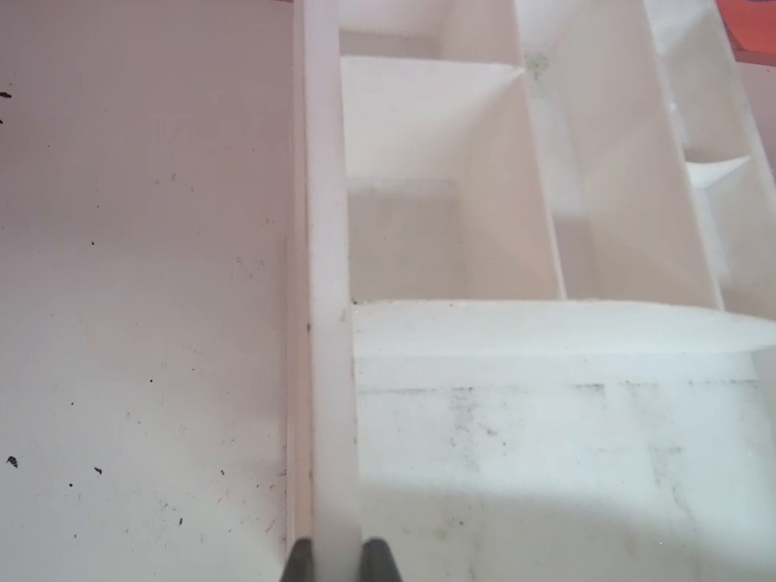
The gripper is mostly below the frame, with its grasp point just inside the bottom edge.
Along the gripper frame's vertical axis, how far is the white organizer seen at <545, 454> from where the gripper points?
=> It's 2.8 cm down in the gripper's frame.
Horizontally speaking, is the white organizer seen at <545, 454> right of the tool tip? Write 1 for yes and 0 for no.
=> 1
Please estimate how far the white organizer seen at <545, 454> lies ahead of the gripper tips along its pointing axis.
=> 5.7 cm ahead.
